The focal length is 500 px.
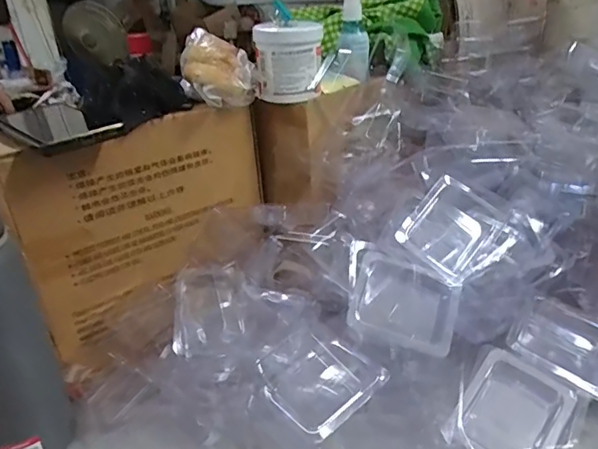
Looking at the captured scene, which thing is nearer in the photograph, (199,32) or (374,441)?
(374,441)

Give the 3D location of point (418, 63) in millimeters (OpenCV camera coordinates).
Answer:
(161, -216, 678)

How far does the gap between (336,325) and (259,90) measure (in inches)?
11.45

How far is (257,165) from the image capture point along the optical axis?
63.1 centimetres

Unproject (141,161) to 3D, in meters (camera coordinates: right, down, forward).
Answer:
(-0.172, -0.069, 0.548)

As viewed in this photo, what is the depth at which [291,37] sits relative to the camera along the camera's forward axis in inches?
21.81

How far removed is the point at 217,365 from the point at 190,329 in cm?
4.6

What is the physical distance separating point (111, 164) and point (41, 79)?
2.381 m

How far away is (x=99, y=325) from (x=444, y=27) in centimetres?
60.0

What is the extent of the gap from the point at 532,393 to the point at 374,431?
5.80 inches

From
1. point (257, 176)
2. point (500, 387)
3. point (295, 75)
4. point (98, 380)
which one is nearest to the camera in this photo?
point (500, 387)

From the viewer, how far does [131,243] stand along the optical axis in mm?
561

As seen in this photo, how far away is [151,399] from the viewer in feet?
1.603

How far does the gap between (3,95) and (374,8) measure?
227.4 centimetres

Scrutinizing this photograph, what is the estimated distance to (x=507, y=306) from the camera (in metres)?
0.482

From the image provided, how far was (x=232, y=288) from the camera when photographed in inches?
20.75

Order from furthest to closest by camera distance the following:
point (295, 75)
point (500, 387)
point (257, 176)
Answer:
1. point (257, 176)
2. point (295, 75)
3. point (500, 387)

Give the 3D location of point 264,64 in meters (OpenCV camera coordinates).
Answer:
(-0.039, -0.181, 0.570)

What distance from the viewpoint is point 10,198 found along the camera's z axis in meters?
0.471

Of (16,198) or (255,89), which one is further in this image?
(255,89)

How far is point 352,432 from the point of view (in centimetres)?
47.2

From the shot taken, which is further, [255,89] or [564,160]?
[255,89]

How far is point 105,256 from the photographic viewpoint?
21.53 inches
